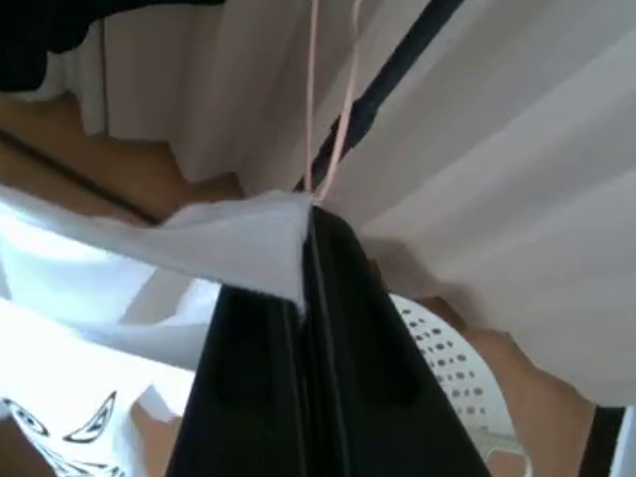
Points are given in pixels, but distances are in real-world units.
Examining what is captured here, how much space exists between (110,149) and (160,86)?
30.7cm

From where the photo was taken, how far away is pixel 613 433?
1472mm

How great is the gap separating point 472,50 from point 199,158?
0.64 m

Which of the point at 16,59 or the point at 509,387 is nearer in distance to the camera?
the point at 16,59

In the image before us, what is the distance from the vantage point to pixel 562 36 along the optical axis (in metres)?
0.72

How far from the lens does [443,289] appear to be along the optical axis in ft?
4.54

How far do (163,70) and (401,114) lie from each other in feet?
1.49

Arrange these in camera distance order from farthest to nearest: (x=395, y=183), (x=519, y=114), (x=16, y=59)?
(x=395, y=183), (x=519, y=114), (x=16, y=59)

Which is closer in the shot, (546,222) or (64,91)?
(546,222)

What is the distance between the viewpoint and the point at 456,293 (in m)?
1.38

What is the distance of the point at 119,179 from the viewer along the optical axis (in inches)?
52.78

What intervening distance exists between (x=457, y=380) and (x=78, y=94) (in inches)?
40.18

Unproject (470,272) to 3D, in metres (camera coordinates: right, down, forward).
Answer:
(0.312, 0.070, 1.243)

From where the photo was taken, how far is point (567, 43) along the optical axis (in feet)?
2.37

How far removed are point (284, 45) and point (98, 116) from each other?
0.52 meters

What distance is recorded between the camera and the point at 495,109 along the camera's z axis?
0.85 meters

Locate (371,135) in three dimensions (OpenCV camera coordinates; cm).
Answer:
(9.5, -19.0, 108.7)

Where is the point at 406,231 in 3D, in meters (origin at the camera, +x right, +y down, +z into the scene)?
(0.185, -0.016, 1.267)

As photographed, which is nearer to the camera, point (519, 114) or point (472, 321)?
point (519, 114)

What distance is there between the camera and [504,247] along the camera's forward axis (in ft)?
3.58

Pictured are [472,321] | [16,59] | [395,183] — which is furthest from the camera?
[472,321]

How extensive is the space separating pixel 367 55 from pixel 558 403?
112.3cm

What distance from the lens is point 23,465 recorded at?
1094 millimetres
